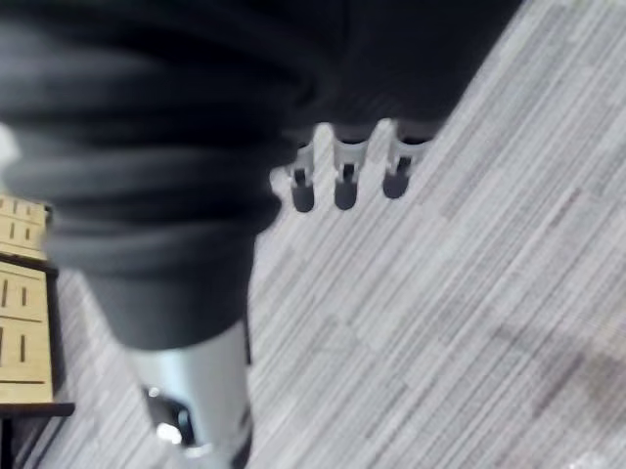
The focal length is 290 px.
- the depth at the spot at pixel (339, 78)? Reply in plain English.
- About 6.9 cm from the camera.
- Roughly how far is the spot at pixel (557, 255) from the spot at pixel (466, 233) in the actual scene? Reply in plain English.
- Just about 12.8 cm.
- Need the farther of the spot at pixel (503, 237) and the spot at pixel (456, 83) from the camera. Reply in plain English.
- It would be the spot at pixel (503, 237).
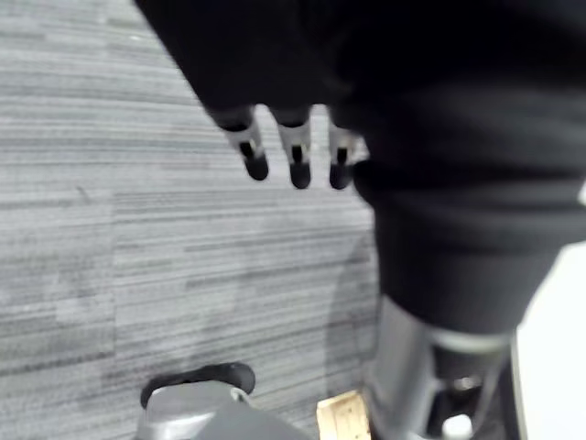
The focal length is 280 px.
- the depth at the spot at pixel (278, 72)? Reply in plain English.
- About 7.3 cm from the camera.
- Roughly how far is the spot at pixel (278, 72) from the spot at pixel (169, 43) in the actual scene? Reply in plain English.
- Just about 2.8 cm.
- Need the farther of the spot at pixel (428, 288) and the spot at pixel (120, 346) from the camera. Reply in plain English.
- It would be the spot at pixel (120, 346).
